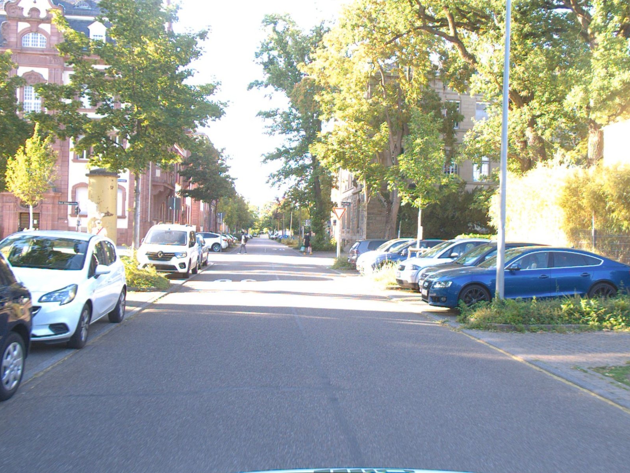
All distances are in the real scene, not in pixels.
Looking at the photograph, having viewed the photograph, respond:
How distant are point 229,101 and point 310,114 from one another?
33.8 metres

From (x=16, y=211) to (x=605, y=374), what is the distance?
52857mm

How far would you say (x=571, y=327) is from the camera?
11037 mm

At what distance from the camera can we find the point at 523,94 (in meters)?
32.9

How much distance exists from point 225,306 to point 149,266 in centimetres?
679

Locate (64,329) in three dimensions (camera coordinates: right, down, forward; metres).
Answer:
(-3.19, 1.13, 8.19)

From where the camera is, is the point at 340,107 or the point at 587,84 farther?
the point at 340,107

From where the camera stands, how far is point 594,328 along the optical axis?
1055 cm

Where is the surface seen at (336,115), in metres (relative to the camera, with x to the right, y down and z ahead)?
(1.06, -5.68, 31.23)

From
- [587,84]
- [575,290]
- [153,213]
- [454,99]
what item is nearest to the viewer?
[575,290]

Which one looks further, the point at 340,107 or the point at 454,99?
the point at 454,99

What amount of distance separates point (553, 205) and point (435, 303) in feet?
36.4

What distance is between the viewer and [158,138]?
765 inches

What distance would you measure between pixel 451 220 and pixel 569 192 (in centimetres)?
3558

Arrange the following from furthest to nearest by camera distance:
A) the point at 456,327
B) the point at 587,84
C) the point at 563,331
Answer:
the point at 587,84, the point at 456,327, the point at 563,331

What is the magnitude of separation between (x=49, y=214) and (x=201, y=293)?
132 feet

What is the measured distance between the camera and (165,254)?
21.7 m

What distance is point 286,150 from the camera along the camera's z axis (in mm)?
61422

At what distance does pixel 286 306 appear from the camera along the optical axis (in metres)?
14.2

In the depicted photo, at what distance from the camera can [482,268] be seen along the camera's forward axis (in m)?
13.7

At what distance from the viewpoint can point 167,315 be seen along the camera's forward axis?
1242cm

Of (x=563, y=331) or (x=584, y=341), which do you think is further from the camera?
(x=563, y=331)

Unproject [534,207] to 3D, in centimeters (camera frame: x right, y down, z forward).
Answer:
(829, -106, 2375)
